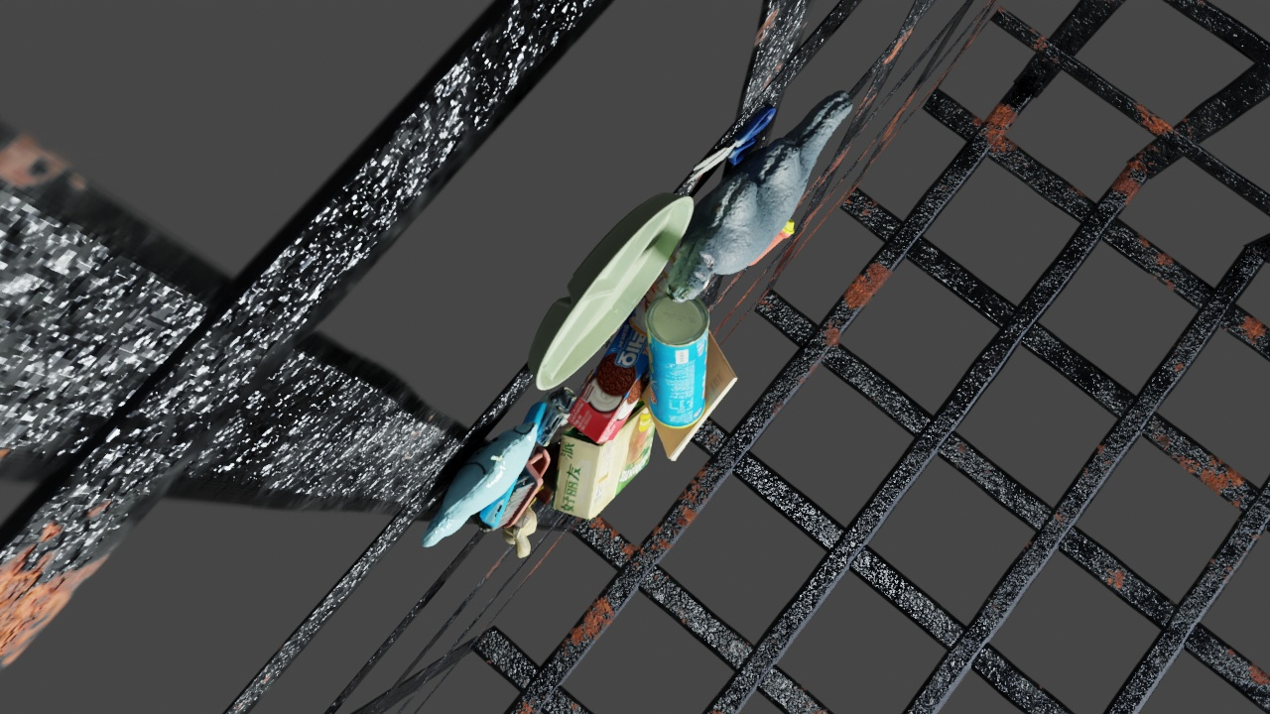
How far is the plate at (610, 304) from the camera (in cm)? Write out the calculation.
Endpoints: (685, 196), (539, 390)
Real span ≈ 23.1 cm
Apparent span = √((685 - 539)² + (390 - 196)²) = 243 px
Focal length ≈ 910 px
Distance from the camera = focal length × real span / apparent span = 910 × 23.1 / 243 = 86.5 cm
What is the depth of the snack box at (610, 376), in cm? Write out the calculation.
Endpoints: (647, 301), (573, 426)
Real span ≈ 18.1 cm
Apparent span = √((647 - 573)² + (426 - 301)²) = 145 px
Distance from the camera = focal length × real span / apparent span = 910 × 18.1 / 145 = 113.6 cm
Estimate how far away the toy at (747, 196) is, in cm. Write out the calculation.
Endpoints: (664, 291), (851, 109)
Real span ≈ 29.0 cm
Apparent span = √((851 - 664)² + (291 - 109)²) = 261 px
Distance from the camera = focal length × real span / apparent span = 910 × 29.0 / 261 = 101.1 cm
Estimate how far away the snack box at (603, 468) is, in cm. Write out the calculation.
Endpoints: (648, 407), (552, 507)
Real span ≈ 19.6 cm
Apparent span = √((648 - 552)² + (507 - 407)²) = 139 px
Distance from the camera = focal length × real span / apparent span = 910 × 19.6 / 139 = 128.3 cm
